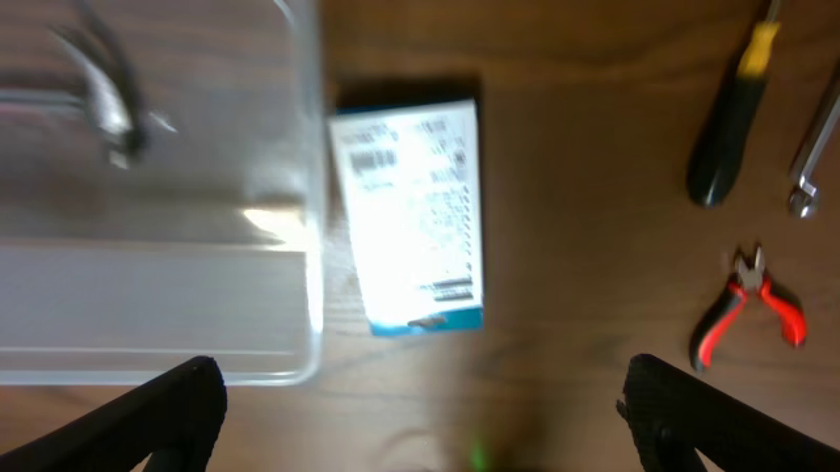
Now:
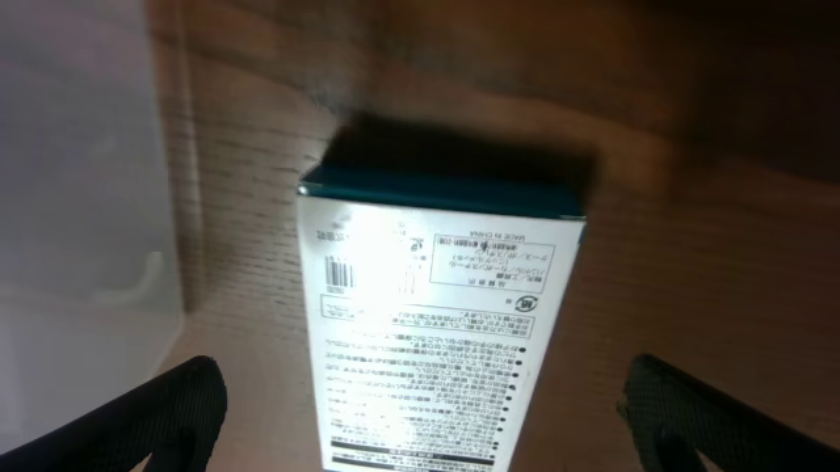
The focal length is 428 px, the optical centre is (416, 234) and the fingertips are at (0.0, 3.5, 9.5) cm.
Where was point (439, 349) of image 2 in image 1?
[420, 200]
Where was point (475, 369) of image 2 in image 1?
[443, 210]
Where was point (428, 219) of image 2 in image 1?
[395, 119]
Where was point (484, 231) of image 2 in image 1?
[426, 120]
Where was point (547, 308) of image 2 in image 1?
[472, 159]
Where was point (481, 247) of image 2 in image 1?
[427, 130]
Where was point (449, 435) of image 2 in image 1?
[440, 266]
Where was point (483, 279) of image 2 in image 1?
[433, 149]
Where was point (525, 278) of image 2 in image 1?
[455, 143]
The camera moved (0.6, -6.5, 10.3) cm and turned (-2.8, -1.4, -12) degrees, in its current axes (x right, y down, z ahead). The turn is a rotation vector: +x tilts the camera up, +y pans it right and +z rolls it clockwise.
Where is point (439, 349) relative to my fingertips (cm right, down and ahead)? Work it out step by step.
Same point in image 1: (420, 200)
Lens distortion: small
Corrected for the turn = (420, 200) rotated by (2.8, 1.4, 12) degrees = (440, 182)
Shift in y = 182 - 349 = -167 px
Pixels from centre = 182 - 234 = -52 px
Depth = (focal length × move down - pixels from centre × move ahead) / shift = (428 × (-6.5) - (-52) × 10.3) / (-167) = (-2782 - (-535.6)) / (-167) = -2246.4 / (-167) = 13.5 cm
Right of the camera = (x - centre x) × depth / focal length = (439 - 416) × 13.5 / 428 = 0.7 cm
Down from the camera = (y - centre y) × depth / focal length = (349 - 234) × 13.5 / 428 = 3.6 cm
Offset = (right, down, depth) - fingertips = (0.7, 3.6, 13.5) - (0.0, 3.5, 9.5) = (0.7, 0.1, 4.0) cm
Is that point where the fingertips would close? no
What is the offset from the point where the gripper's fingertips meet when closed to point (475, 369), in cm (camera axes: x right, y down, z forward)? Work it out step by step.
Same point in image 1: (443, 210)
Lens distortion: small
Corrected for the turn = (443, 210) rotated by (2.8, 1.4, 12) degrees = (460, 196)
Shift in y = 196 - 369 = -173 px
Pixels from centre = 196 - 234 = -38 px
Depth = (focal length × move down - pixels from centre × move ahead) / shift = (428 × (-6.5) - (-38) × 10.3) / (-173) = (-2782 - (-391.4)) / (-173) = -2390.6 / (-173) = 13.8 cm
Right of the camera = (x - centre x) × depth / focal length = (475 - 416) × 13.8 / 428 = 1.9 cm
Down from the camera = (y - centre y) × depth / focal length = (369 - 234) × 13.8 / 428 = 4.4 cm
Offset = (right, down, depth) - fingertips = (1.9, 4.4, 13.8) - (0.0, 3.5, 9.5) = (1.9, 0.9, 4.3) cm
Is that point where the fingertips would close? no
